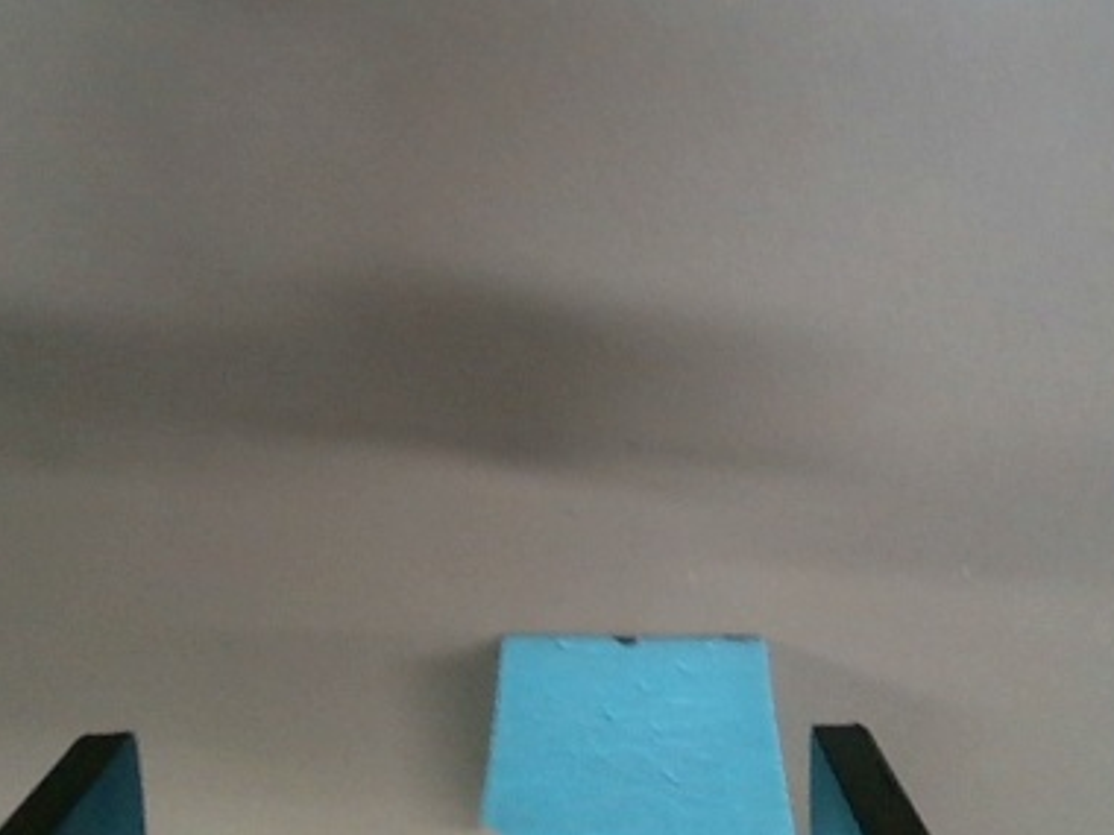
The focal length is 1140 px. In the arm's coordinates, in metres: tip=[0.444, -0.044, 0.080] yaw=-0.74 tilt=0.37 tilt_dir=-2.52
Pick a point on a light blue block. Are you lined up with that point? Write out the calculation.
Light blue block: pixel (634, 798)
Where the gripper would land: (532, 421)
Error right in the image ≈ 0.023 m
Error up in the image ≈ -0.064 m
Image right, in the arm's axes = (cos(yaw), sin(yaw)) = (cos(-0.74), sin(-0.74)) = (0.738, -0.674)
Image up, in the arm's axes = (-sin(yaw), cos(yaw)) = (0.674, 0.738)
Move = error right · image right + error up · image up = 0.023 · (0.738, -0.674) + (-0.064) · (0.674, 0.738) = (-0.026, -0.063) m
New position = tip + move = (0.444, -0.044) + (-0.026, -0.063) = (0.418, -0.107) m
Distance to move = √((-0.026)² + (-0.063)²) = 0.068 m
Lined up (within 0.02 m)? 0.068 ≥ 0.02, so no
